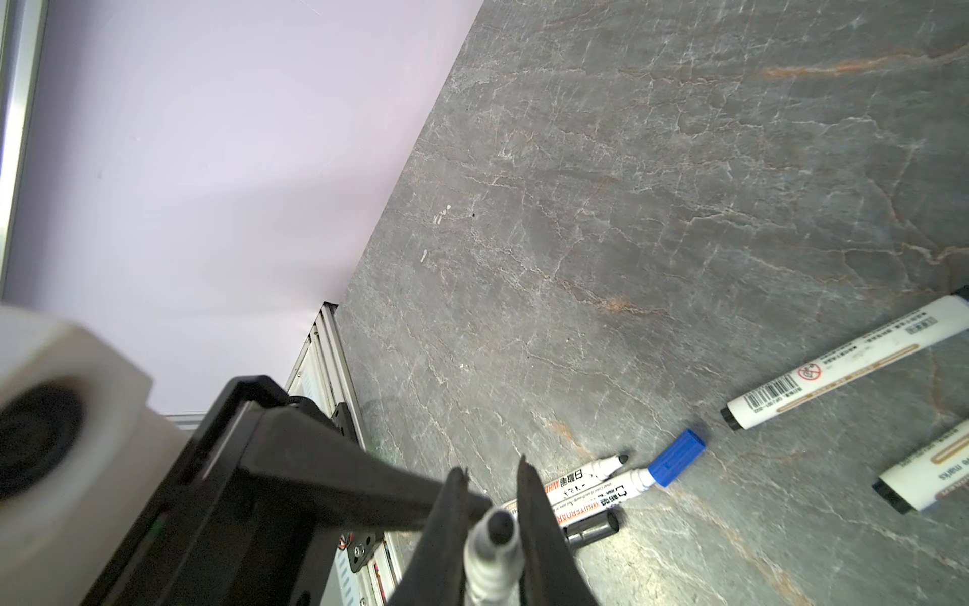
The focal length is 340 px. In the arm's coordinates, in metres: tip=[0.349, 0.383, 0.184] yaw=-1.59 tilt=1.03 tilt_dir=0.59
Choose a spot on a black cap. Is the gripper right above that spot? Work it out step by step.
Black cap: at (883, 489)
Where the gripper would land: (669, 442)
Gap right in the picture: about 0.084 m
Gap up in the picture: about -0.013 m
Picture right, in the arm's axes = (cos(yaw), sin(yaw)) = (cos(-1.59), sin(-1.59)) = (-0.019, -1.000)
Picture up, in the arm's axes = (-sin(yaw), cos(yaw)) = (1.000, -0.019)
Move = gap right * picture right + gap up * picture up = 0.084 * (-0.019, -1.000) + (-0.013) * (1.000, -0.019) = (-0.015, -0.084) m
Goal = tip + move = (0.349, 0.383) + (-0.015, -0.084) = (0.334, 0.299) m
Distance to move = sqrt((-0.015)^2 + (-0.084)^2) = 0.085 m
Lined up (within 0.02 m)? 0.085 >= 0.02, so no
